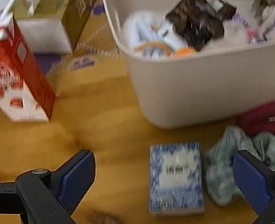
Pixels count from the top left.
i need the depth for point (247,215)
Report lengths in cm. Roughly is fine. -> 25
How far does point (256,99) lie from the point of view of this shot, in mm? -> 271
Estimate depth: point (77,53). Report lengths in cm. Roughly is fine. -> 40
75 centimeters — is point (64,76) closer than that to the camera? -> yes
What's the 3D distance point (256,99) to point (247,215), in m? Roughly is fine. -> 0.11
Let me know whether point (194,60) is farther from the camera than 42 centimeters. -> no
